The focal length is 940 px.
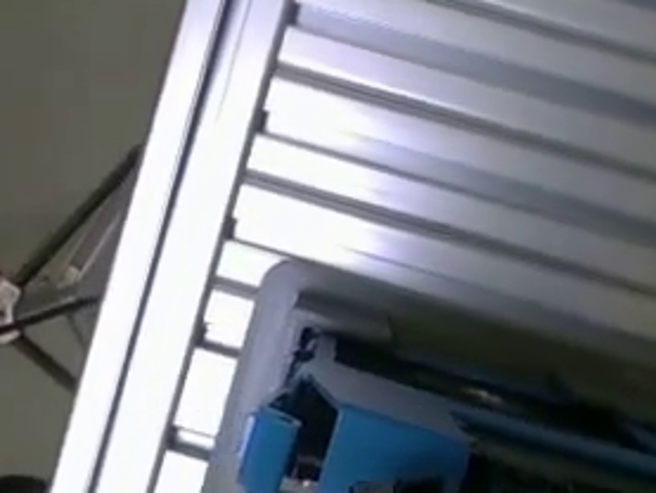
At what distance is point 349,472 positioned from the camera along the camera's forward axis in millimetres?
181

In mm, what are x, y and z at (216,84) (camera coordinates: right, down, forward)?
(-41, -59, 342)

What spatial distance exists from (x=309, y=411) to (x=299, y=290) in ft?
0.48

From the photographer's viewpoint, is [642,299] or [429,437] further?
[642,299]

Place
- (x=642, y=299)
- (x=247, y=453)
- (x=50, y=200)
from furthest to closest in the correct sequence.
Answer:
(x=50, y=200)
(x=642, y=299)
(x=247, y=453)

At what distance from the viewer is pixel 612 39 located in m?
0.34

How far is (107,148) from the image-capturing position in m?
1.14

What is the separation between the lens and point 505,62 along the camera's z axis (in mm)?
338

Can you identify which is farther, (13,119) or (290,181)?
(13,119)

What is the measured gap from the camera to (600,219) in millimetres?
337

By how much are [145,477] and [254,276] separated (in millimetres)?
85

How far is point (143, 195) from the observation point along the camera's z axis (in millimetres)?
343

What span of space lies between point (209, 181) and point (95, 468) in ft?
0.37

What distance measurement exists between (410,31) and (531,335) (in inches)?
4.63

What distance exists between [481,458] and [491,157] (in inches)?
6.75

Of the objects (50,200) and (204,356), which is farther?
(50,200)

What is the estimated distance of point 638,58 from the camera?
33.5 cm

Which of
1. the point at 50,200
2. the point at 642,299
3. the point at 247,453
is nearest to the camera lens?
the point at 247,453

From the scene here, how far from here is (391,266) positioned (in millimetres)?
340

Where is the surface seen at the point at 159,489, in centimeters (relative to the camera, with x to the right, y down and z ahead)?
(-6.2, 9.0, 34.7)

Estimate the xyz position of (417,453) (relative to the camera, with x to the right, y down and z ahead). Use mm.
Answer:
(17, 40, 182)

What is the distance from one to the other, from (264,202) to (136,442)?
100mm

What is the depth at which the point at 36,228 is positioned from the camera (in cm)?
114.4
